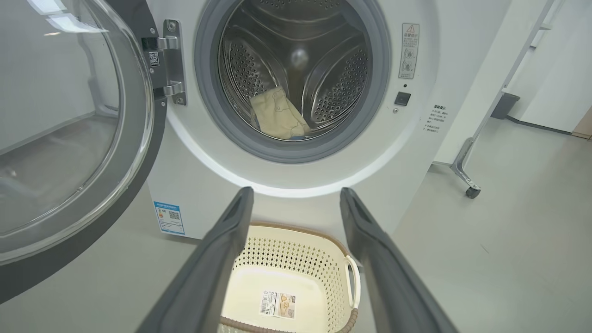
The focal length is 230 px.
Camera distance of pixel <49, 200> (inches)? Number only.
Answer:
9.4
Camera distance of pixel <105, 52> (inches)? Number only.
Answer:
9.7
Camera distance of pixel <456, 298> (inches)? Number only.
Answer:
23.1
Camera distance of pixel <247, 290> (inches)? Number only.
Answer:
20.7
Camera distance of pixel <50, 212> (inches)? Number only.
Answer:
9.2
